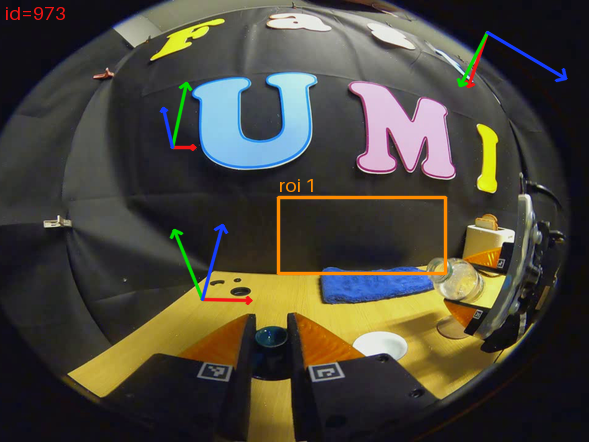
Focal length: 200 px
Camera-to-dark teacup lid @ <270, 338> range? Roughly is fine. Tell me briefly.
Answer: Estimated at 11 cm.
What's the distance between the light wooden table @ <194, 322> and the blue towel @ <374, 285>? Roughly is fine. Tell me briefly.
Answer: About 44 cm apart.
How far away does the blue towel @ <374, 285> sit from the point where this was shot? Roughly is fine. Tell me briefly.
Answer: Looks like 46 cm.
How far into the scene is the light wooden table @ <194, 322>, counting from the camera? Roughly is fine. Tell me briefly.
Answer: Maybe 29 cm.
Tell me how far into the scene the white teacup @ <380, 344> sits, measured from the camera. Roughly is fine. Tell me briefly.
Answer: Close to 21 cm.
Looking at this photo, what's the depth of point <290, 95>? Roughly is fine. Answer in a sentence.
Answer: That's 38 cm.
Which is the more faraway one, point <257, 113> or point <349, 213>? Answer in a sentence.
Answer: Point <349, 213> is farther.
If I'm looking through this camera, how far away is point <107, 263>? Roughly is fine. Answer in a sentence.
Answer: Its depth is about 39 cm.
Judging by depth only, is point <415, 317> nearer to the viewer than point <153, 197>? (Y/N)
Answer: Y
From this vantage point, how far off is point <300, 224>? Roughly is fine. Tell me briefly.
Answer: Approximately 50 cm.
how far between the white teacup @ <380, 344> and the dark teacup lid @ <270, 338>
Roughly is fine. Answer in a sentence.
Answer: The distance is about 21 cm.
